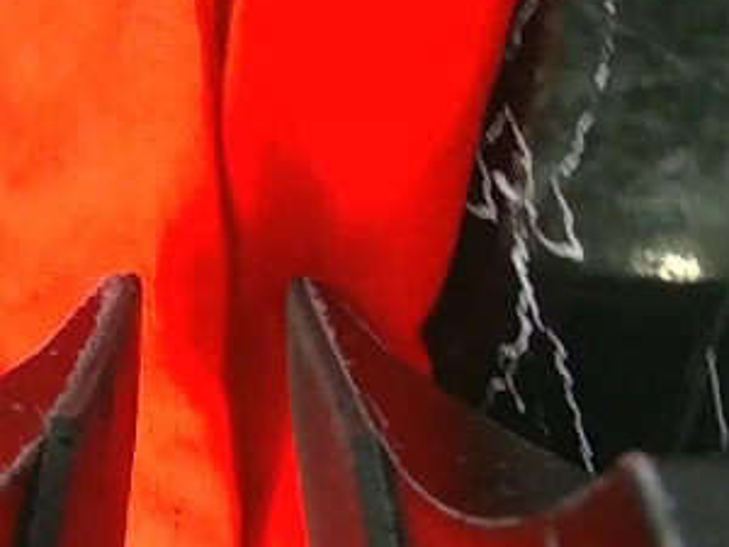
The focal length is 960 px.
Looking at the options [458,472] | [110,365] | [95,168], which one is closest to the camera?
[458,472]

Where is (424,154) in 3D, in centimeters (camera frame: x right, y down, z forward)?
(0.8, -1.6, 12.9)

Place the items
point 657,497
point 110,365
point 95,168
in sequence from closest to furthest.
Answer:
point 657,497 < point 110,365 < point 95,168

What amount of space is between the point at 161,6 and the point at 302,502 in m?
0.080

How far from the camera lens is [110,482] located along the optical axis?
111 millimetres

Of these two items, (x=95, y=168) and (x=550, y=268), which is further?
(x=95, y=168)

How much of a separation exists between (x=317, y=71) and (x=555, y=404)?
5.4cm

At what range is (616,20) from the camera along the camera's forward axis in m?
0.119

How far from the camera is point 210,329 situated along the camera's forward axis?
0.471 feet

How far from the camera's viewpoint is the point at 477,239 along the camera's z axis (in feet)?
0.441

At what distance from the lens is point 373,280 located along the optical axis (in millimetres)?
136

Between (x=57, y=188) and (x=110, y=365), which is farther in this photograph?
(x=57, y=188)

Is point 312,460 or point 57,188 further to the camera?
point 57,188

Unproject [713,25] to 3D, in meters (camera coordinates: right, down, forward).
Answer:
(0.039, -0.028, 0.112)

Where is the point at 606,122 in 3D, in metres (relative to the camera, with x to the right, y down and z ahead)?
(0.029, -0.019, 0.121)

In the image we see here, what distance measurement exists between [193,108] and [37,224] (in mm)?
61

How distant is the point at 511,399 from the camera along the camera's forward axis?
0.133 meters

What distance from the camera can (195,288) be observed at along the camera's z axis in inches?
5.66

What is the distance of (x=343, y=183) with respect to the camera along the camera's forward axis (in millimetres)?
133

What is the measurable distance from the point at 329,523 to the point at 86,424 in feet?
0.098

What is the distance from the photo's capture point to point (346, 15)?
127mm

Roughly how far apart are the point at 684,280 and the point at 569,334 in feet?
0.053

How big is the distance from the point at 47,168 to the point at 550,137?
0.102 meters
